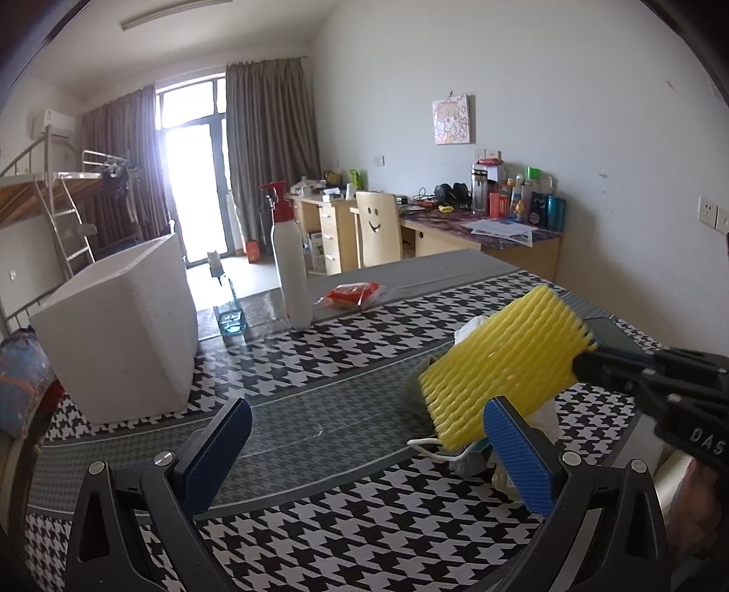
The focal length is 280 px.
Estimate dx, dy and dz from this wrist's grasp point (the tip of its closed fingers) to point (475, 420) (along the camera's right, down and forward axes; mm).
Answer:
(61, 22, 10)

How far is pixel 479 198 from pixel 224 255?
10.880 ft

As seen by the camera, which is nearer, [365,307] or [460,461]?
[460,461]

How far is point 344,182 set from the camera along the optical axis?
2.763m

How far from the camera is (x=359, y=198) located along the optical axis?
1.276 metres

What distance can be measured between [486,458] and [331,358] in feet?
0.665

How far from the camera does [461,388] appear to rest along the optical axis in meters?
0.161

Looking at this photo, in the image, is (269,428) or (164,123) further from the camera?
(164,123)

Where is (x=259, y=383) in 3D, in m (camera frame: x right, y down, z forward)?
(-0.117, 0.071, 0.284)

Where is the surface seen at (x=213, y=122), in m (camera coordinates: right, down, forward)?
(-1.965, -2.500, 2.552)

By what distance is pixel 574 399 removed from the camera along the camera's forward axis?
0.733ft

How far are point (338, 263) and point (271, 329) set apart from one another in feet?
5.276

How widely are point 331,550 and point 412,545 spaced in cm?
5.3

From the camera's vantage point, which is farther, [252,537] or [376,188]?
[376,188]

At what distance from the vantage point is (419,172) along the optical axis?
1.674 meters

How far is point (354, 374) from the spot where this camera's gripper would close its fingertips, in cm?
16.4

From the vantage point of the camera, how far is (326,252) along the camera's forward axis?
6.925 ft

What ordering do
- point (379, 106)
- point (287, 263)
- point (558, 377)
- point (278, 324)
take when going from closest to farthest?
point (558, 377)
point (287, 263)
point (278, 324)
point (379, 106)

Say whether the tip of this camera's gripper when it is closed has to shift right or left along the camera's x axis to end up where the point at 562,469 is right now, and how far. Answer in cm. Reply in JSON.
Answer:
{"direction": "right", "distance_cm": 5.7}

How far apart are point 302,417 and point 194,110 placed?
160.53 inches

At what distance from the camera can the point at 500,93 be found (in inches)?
35.28

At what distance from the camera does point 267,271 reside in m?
2.775

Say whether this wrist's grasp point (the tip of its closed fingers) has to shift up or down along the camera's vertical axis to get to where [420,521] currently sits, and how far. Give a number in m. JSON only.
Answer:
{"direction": "down", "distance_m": 0.103}

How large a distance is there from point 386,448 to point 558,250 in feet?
3.904

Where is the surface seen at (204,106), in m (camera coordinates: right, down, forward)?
(-2.091, -2.721, 2.381)

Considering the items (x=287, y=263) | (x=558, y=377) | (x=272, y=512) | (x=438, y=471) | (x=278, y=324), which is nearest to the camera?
(x=558, y=377)

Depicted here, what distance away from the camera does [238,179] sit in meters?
2.943
